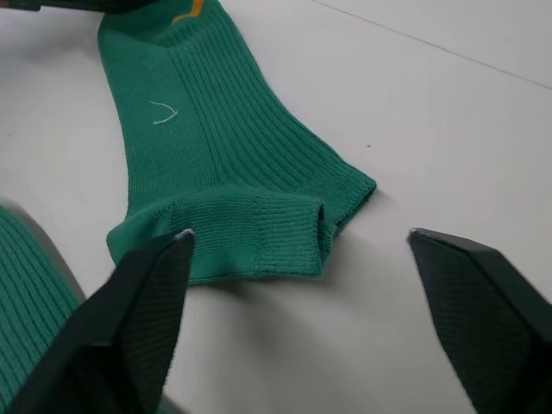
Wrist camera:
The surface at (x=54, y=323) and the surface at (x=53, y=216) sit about 2.1 inches from each other.
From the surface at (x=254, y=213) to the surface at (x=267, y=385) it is 2.3 inches.
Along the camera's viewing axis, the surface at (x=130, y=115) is 7.1 inches out.
